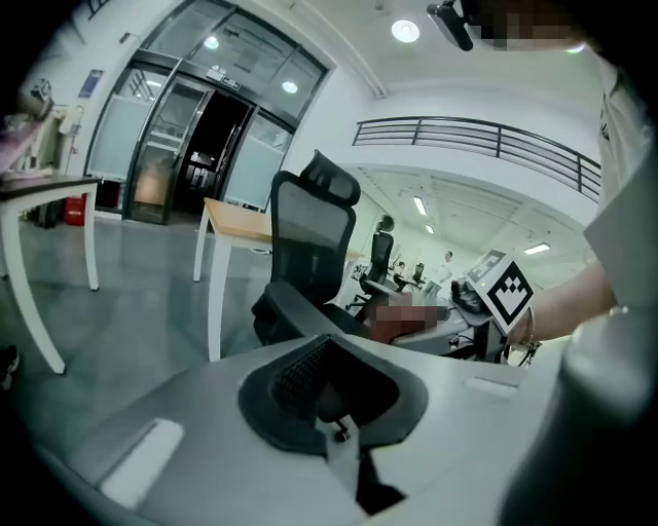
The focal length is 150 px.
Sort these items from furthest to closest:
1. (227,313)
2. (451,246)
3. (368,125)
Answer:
(451,246), (368,125), (227,313)

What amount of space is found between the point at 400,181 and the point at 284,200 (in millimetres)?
3855

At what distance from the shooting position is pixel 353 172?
3667 mm

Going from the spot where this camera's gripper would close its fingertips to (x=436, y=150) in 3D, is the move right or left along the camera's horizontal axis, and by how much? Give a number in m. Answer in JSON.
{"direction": "right", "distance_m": 1.755}

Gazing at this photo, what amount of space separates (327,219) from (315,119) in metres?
3.183

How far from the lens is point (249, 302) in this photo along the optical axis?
124.0 centimetres

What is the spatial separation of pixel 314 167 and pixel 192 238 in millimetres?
2329

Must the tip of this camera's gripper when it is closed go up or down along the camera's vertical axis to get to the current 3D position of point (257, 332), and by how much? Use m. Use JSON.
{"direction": "down", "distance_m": 0.214}

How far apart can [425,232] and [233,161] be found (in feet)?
21.268

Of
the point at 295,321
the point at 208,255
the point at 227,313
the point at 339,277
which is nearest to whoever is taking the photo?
the point at 295,321

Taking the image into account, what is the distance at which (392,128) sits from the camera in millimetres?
2603

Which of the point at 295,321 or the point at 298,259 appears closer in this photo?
the point at 295,321

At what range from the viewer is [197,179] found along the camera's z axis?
2213 mm

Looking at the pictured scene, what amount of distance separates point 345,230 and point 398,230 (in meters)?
6.032

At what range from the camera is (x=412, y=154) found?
2.243 meters

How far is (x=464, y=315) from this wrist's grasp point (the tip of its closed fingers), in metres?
0.165

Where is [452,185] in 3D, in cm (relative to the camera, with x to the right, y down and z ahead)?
(245.2, -150.5, 245.7)

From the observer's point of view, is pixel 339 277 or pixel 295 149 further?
pixel 295 149

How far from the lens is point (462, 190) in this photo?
2411mm

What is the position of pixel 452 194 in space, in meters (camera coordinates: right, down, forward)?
(2.695, -1.450, 2.748)

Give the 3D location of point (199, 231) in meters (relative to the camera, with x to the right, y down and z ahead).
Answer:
(-1.047, -0.233, 1.030)

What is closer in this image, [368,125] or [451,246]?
[368,125]

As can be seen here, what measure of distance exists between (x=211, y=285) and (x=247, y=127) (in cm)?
300.0

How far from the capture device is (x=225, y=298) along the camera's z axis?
1143 mm

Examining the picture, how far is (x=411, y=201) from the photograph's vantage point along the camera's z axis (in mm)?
4225

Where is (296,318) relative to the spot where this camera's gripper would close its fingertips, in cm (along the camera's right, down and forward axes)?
(-7.1, 5.7, 16.8)

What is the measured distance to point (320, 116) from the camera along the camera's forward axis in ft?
8.196
